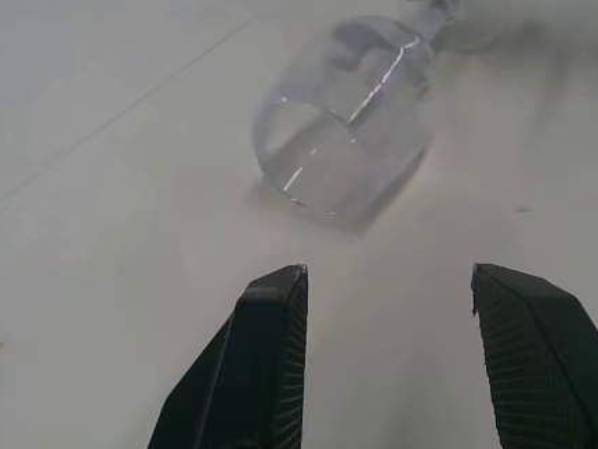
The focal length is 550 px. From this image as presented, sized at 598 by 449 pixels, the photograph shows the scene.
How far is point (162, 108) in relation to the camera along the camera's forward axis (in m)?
0.313

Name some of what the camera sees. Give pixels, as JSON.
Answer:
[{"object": "bowl", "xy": [348, 137]}]

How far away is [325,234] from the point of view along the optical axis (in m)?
0.232

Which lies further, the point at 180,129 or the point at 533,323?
the point at 180,129

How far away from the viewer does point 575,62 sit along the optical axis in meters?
0.297

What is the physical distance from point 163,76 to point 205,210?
0.127 meters

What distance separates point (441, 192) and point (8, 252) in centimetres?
19.2

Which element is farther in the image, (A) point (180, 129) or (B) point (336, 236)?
(A) point (180, 129)

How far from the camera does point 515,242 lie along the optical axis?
21.5cm

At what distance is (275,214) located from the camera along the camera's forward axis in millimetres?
243

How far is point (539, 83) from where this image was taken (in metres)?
0.287

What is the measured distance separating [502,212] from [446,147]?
48mm

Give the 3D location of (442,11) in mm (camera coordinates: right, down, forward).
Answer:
(86, -128, 321)

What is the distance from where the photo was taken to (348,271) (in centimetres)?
21.6

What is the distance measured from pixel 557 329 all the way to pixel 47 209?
24.7cm

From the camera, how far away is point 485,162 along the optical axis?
0.823ft

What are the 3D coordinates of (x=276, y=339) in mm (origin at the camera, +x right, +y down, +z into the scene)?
(-3, 15, 72)
